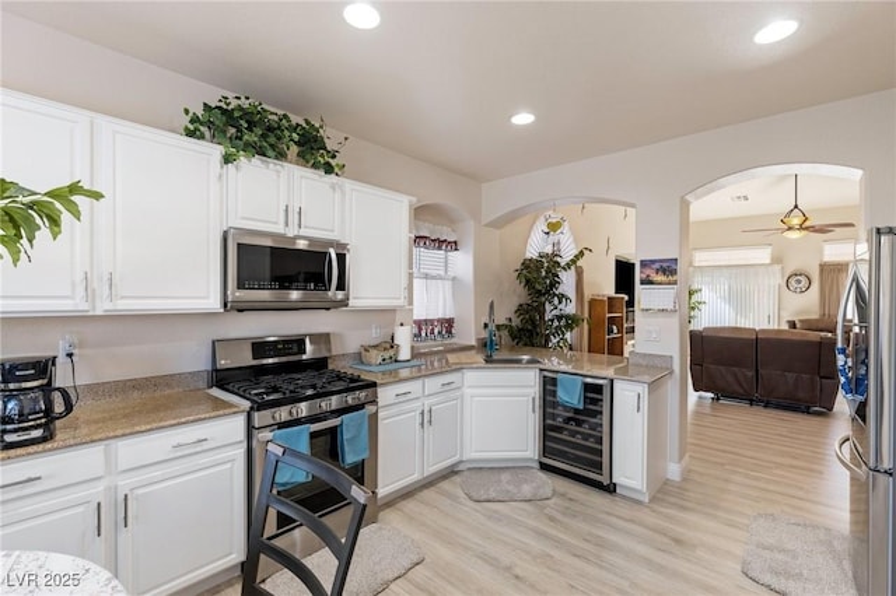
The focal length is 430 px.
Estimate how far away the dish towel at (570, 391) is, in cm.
336.1
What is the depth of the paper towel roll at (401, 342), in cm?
359.2
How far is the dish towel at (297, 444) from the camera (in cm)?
227.1
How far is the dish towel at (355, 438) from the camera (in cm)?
259.4
